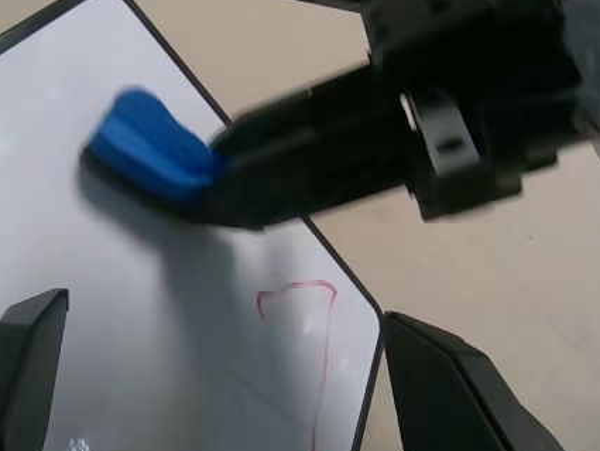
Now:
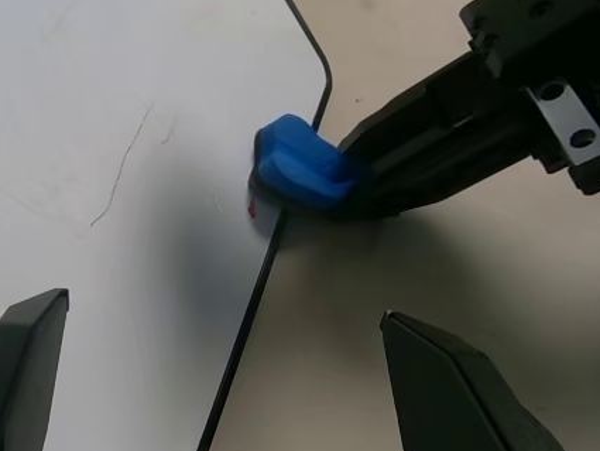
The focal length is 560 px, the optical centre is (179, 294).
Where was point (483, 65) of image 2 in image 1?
moved
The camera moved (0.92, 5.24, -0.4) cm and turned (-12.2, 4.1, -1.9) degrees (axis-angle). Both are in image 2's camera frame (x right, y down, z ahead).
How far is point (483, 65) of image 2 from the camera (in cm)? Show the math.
Same point in image 1: it moved, so can't triangulate
Depth ≈ 19.6 cm
